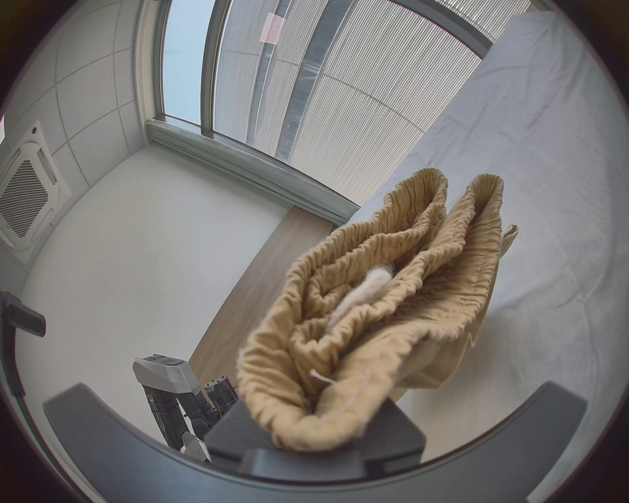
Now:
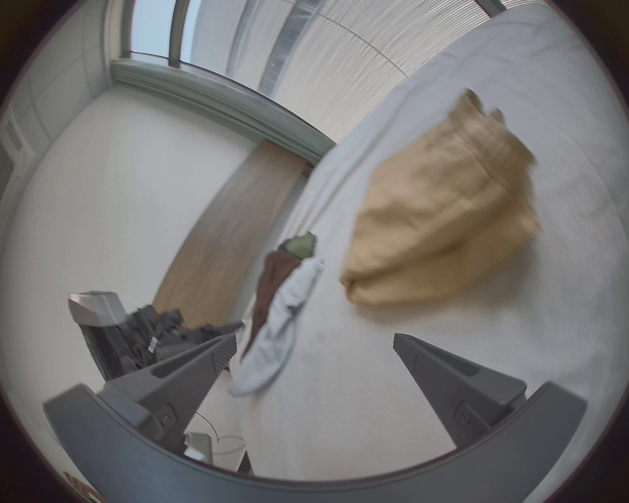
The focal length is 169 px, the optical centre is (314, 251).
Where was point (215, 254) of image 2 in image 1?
[254, 315]
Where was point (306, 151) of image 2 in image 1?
[332, 215]
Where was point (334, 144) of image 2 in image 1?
[359, 208]
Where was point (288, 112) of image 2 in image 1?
[312, 181]
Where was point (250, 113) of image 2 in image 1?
[279, 183]
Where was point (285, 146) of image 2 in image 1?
[312, 211]
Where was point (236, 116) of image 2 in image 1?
[266, 185]
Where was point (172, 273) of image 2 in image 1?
[212, 331]
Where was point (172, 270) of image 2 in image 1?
[213, 329]
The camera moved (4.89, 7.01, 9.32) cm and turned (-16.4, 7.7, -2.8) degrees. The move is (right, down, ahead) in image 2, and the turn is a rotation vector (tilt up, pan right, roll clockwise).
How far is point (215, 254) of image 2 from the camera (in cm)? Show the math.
In image 1: (254, 315)
Lens distortion: too large to triangulate
Depth ≈ 83.4 cm
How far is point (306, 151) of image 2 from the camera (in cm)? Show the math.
In image 1: (332, 215)
Lens distortion: too large to triangulate
Depth ≈ 113.8 cm
